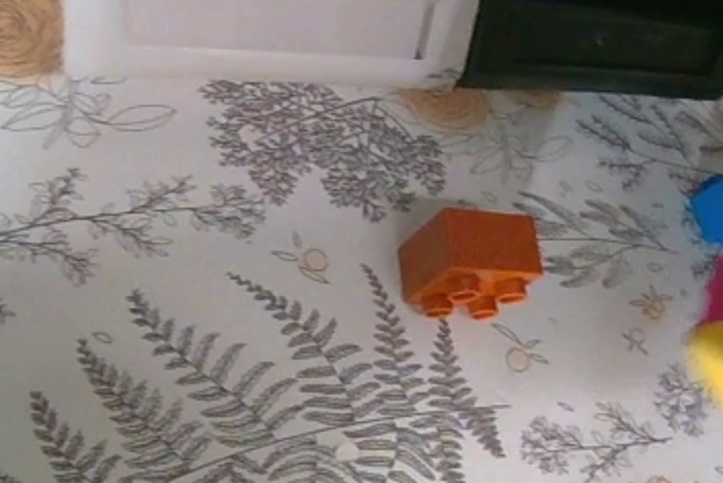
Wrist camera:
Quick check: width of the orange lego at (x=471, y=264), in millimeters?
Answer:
43mm
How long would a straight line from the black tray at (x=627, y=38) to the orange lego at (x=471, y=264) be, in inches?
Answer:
4.3in
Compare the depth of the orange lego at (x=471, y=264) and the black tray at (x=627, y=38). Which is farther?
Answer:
the black tray
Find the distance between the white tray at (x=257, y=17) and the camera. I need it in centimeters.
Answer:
22.2cm
